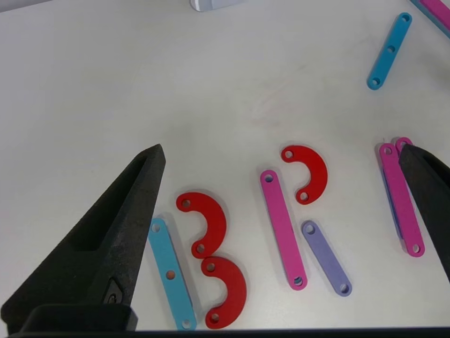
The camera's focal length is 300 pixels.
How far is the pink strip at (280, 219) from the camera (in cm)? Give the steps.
Actual size ≈ 13.2 cm
Edge pixels: (266, 170), (300, 289)
Apparent size = √((300 − 266)² + (289 − 170)²) = 124 px
Distance from the camera = focal length × actual size ÷ apparent size = 300 × 13.2 ÷ 124 = 31.9 cm
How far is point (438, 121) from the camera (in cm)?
37.2
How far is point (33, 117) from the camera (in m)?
0.34
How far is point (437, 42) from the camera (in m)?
0.40
